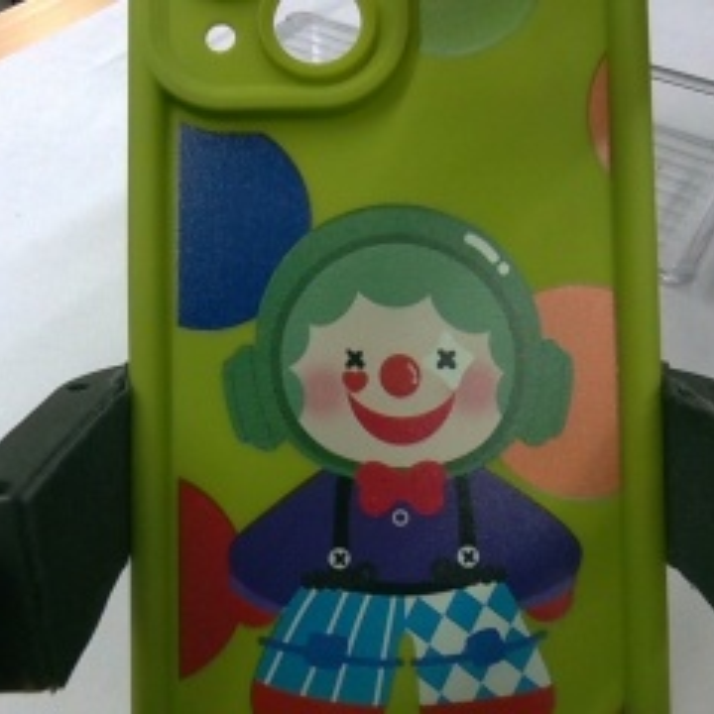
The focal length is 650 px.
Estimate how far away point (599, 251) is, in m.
0.08
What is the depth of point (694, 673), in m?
0.16
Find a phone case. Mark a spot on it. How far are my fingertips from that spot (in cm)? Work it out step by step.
Where the fingertips would meet: at (391, 400), depth ≈ 11.4 cm
Phone case: at (400, 528), depth ≈ 8.2 cm
Ahead = object depth − fingertip depth = 8.2 − 11.4 = -3.2 cm
Right of the fingertips ≈ -0.2 cm
Down from the fingertips ≈ 1.4 cm
Distance = √(ahead² + right² + down²) = √((-3.2)² + (-0.2)² + 1.4²) = 3.5 cm
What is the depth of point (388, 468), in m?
0.08
